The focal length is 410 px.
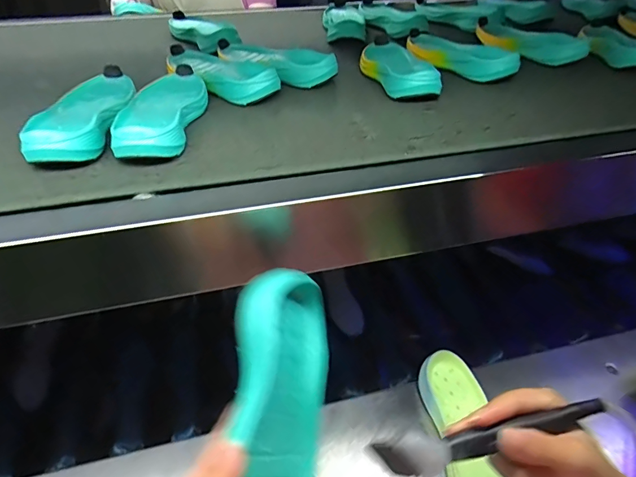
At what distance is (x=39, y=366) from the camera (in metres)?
0.72

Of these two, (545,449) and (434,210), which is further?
(434,210)

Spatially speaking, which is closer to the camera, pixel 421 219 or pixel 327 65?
pixel 327 65

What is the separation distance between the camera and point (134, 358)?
2.528ft

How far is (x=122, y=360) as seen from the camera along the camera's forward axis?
76.7 centimetres

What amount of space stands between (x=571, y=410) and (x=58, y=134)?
0.51 metres

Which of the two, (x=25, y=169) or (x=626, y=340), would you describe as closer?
(x=25, y=169)

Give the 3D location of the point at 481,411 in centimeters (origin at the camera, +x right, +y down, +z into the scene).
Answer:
(11.5, 12.1, 28.7)

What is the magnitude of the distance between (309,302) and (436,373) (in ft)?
1.35

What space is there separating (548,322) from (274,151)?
0.77 metres

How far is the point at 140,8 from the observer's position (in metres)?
1.02

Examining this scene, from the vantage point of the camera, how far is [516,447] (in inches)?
10.60

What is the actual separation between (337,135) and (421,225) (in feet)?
1.42

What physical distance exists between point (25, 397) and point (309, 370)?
627mm

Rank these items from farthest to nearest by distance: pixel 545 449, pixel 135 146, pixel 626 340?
1. pixel 626 340
2. pixel 135 146
3. pixel 545 449

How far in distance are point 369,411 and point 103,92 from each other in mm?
622

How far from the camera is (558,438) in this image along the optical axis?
275 mm

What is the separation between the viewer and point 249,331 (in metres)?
0.32

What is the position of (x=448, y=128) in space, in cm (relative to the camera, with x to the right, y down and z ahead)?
(16.3, -13.8, 51.2)

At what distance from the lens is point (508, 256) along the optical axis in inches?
35.79

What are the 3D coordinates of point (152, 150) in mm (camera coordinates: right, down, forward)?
(-167, -89, 413)

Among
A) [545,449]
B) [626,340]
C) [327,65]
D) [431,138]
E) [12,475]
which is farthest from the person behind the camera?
[626,340]

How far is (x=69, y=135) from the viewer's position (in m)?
0.41
